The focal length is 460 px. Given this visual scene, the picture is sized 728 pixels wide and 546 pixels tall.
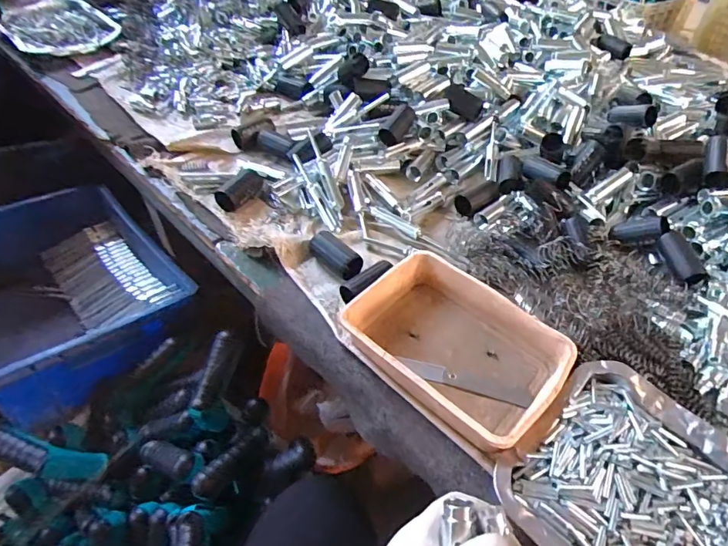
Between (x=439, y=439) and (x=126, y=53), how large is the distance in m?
0.96

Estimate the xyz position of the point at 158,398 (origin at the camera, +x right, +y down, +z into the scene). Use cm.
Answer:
(-29.7, 18.3, 70.1)

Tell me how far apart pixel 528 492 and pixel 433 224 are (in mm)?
355

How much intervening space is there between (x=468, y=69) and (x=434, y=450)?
0.68 metres

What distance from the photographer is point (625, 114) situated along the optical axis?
2.206 feet

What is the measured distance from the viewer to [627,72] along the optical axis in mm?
889

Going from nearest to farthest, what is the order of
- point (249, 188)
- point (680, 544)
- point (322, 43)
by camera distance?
point (680, 544)
point (249, 188)
point (322, 43)

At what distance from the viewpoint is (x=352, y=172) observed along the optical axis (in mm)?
661

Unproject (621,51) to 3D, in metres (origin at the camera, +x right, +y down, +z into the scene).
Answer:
(0.541, -0.465, 0.905)

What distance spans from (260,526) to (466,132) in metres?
0.62

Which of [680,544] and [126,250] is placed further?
[126,250]

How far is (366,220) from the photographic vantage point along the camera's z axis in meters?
0.61

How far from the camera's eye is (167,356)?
2.325ft

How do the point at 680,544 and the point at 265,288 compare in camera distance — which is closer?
the point at 680,544

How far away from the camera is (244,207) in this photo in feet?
2.06

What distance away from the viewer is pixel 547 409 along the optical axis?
38.0cm

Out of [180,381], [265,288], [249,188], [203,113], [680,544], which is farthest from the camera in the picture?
[203,113]

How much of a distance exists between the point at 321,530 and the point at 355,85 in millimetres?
671

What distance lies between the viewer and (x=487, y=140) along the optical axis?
0.71 meters

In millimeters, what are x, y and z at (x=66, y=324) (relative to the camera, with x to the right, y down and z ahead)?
(-510, 89, 847)

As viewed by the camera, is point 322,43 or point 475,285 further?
point 322,43

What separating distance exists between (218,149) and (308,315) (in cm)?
33.9

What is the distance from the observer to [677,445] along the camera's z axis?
380 millimetres
